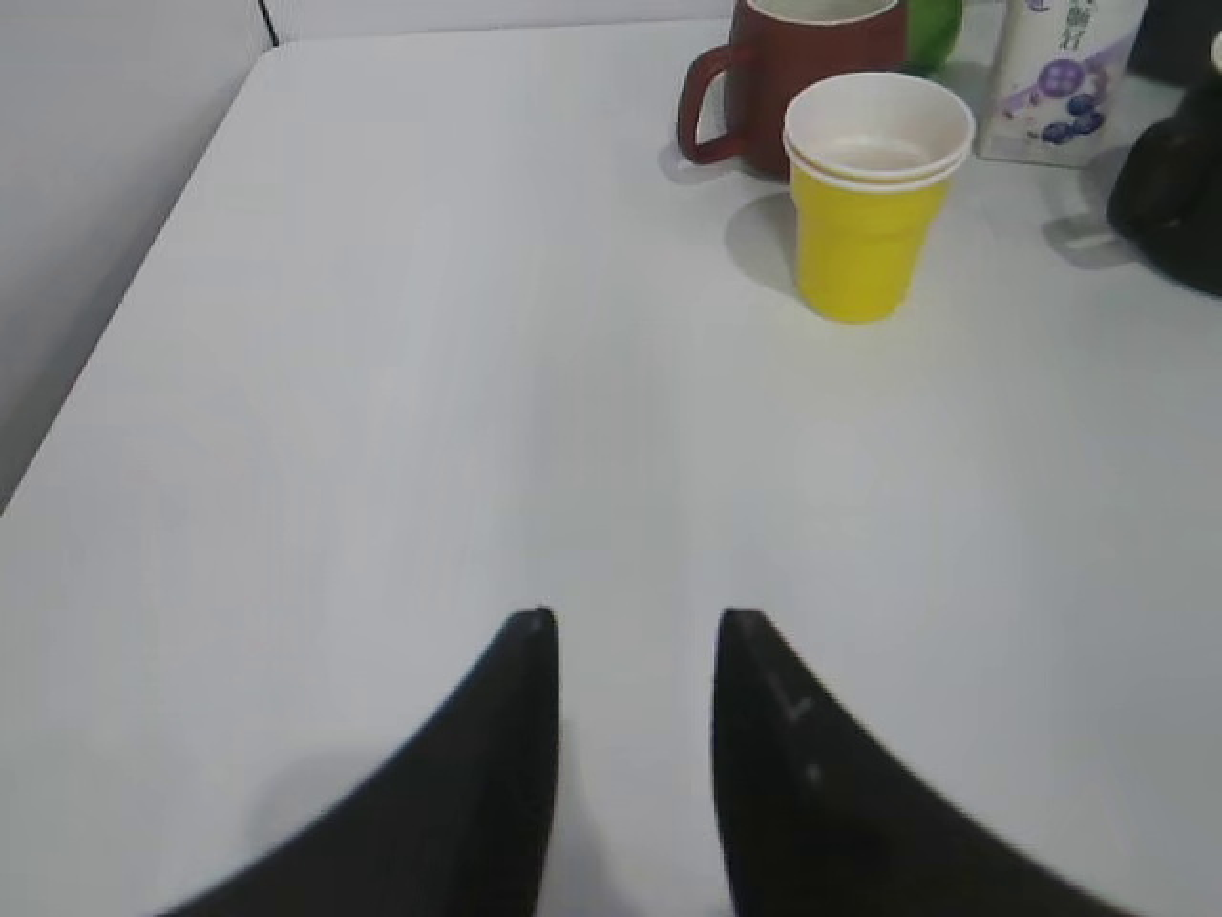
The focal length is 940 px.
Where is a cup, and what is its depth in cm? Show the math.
Location: (867, 230)
Opposite edges: (788, 160), (932, 223)
Size in pixels = √((932 - 788)² + (223 - 160)²) = 157 px
Physical size ≈ 6.2 cm
Depth = focal length · physical size / size in pixels = 940 · 6.2 / 157 = 37.1 cm
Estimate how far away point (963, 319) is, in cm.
40.5
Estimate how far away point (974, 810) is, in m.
0.267
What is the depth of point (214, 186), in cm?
51.1
